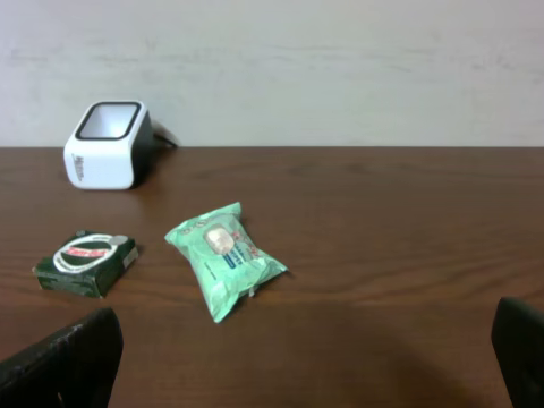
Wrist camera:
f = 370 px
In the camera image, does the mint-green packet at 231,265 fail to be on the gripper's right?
yes

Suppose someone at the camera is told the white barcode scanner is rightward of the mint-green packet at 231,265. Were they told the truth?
no

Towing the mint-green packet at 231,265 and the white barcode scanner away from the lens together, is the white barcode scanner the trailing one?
no

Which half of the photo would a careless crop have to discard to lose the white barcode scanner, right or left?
left

